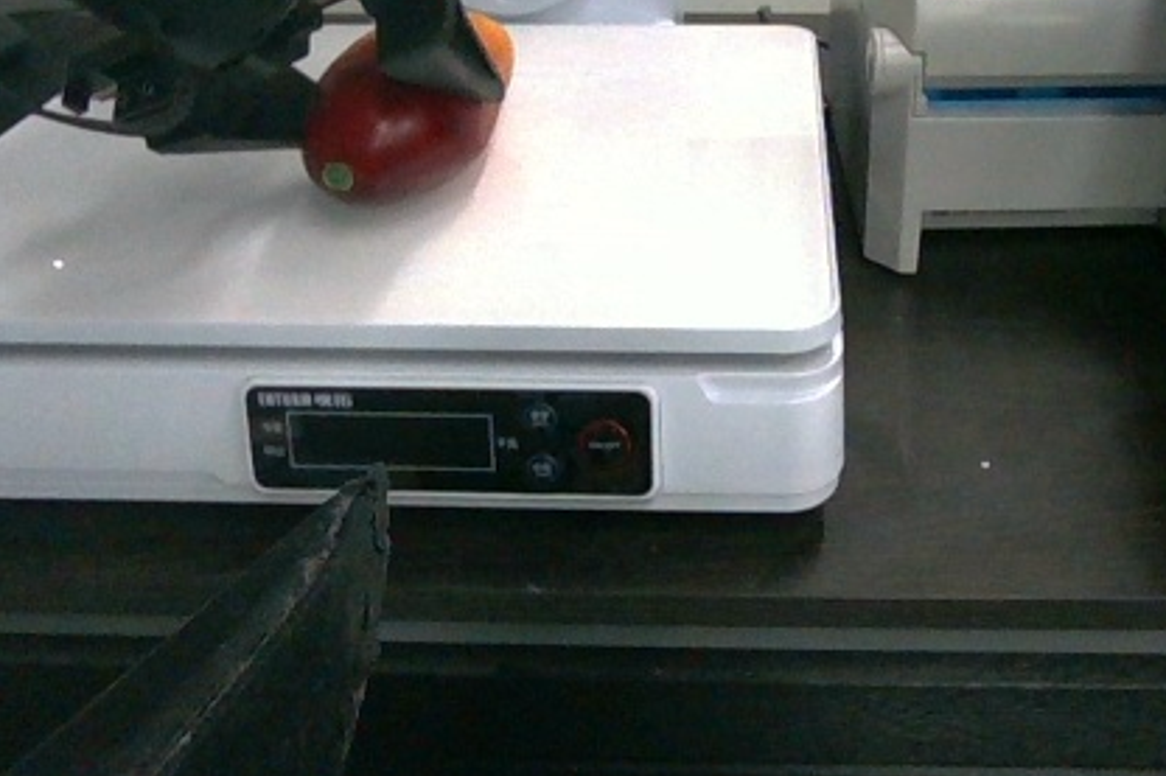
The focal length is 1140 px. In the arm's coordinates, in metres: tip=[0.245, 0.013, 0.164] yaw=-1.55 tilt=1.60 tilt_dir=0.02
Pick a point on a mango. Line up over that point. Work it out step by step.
Mango: pixel (399, 133)
Going straight down, the gripper lands: below the image
Error right in the image ≈ -0.117 m
Error up in the image ≈ 0.255 m
Image right, in the arm's axes = (cos(yaw), sin(yaw)) = (cos(-1.55), sin(-1.55)) = (0.021, -1.000)
Image up, in the arm's axes = (-sin(yaw), cos(yaw)) = (1.000, 0.021)
Move = error right × image right + error up × image up = -0.117 × (0.021, -1.000) + 0.255 × (1.000, 0.021) = (0.253, 0.122) m
Goal = tip + move = (0.245, 0.013) + (0.253, 0.122) = (0.498, 0.135) m
Length of the move = √(0.253² + 0.122²) = 0.281 m
Lined up already (within 0.02 m)? 0.281 ≥ 0.02, so no
